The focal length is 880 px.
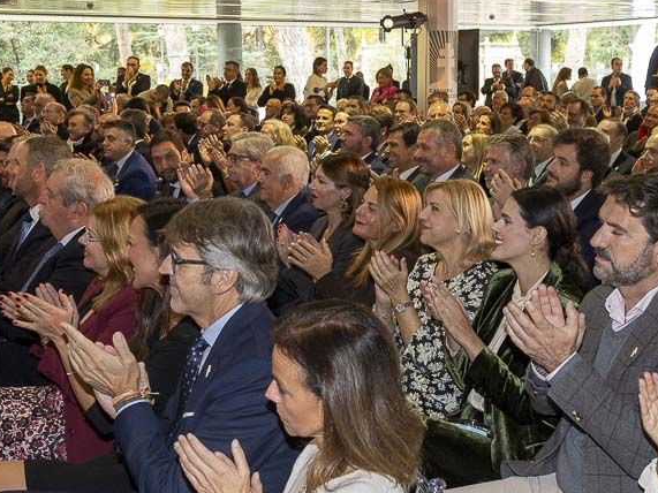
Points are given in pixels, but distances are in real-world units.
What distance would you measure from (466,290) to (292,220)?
163cm

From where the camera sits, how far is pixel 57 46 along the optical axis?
17434mm

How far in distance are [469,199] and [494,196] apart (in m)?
1.33

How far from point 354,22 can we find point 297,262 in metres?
16.8

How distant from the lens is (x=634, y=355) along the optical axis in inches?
85.6

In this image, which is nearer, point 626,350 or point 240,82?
point 626,350

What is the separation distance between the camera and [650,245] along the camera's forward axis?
2.25 m

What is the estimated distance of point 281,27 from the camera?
61.2 ft

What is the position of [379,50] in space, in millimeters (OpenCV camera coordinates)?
(1213, -4664, 20612)

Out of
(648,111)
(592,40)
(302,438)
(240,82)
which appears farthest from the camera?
(592,40)

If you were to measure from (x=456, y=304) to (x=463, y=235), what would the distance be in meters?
0.71

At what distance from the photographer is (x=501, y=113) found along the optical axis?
8.75 metres

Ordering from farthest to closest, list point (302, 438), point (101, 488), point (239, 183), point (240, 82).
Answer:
point (240, 82)
point (239, 183)
point (101, 488)
point (302, 438)

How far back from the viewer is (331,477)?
168cm

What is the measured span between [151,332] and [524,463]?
1178 mm

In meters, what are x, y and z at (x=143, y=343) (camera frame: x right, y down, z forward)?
(-0.56, 0.29, 2.73)

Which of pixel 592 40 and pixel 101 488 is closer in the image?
pixel 101 488

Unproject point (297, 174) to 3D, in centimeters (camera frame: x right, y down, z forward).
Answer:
(-16, -37, 453)

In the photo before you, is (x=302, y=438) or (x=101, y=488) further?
(x=101, y=488)

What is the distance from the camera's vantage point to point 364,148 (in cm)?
643

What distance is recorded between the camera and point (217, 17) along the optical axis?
1719cm

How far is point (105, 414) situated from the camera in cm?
246

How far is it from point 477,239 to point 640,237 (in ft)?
2.86
